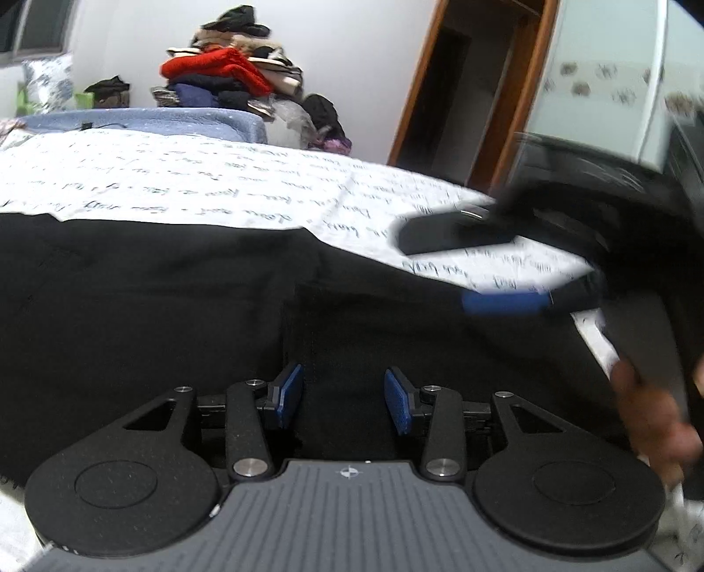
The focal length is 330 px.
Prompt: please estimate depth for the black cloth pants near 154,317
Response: 16.0 cm

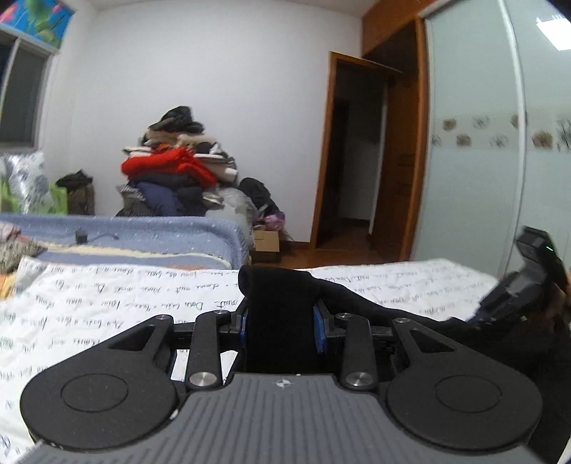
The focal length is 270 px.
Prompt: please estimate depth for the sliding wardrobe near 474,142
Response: 105.6 cm

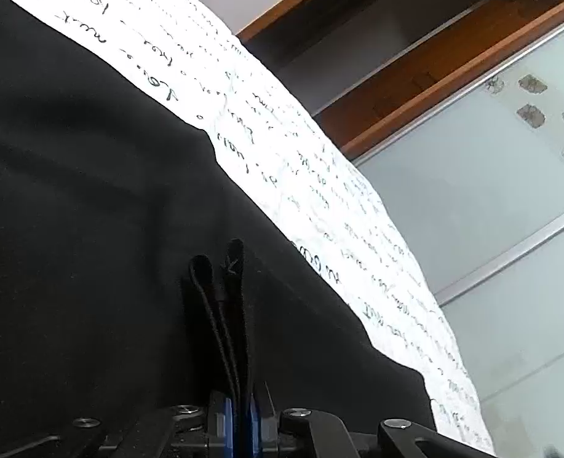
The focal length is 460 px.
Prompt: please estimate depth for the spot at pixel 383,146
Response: 169.0 cm

